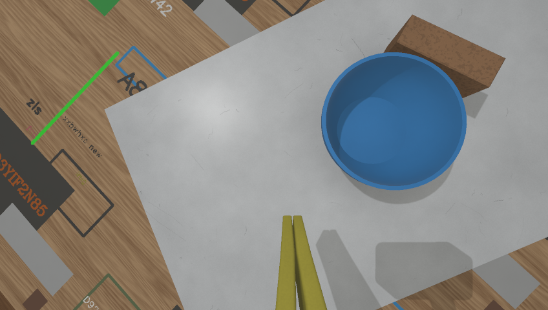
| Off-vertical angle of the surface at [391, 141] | 90 deg |
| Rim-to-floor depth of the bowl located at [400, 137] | 40 millimeters |
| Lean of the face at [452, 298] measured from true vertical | 90 deg |
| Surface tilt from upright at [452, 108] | 5 deg |
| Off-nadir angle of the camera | 6 deg |
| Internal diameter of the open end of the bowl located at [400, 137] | 88 millimeters |
